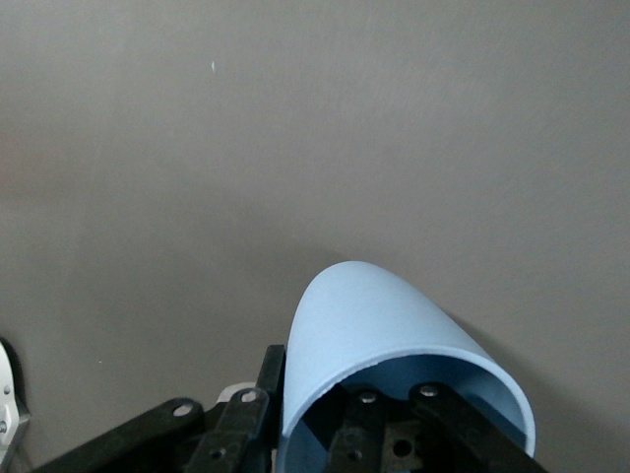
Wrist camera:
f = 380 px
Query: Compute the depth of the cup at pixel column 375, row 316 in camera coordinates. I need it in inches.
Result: 5.3 inches or so.
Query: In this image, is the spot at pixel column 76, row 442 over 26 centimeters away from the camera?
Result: yes
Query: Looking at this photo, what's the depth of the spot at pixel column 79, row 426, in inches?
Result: Around 18.0 inches.
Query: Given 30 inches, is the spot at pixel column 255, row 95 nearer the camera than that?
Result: yes
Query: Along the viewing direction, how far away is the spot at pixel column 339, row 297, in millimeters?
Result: It's about 168 millimeters away.
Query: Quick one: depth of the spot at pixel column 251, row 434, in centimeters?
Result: Maybe 9.7 centimeters.
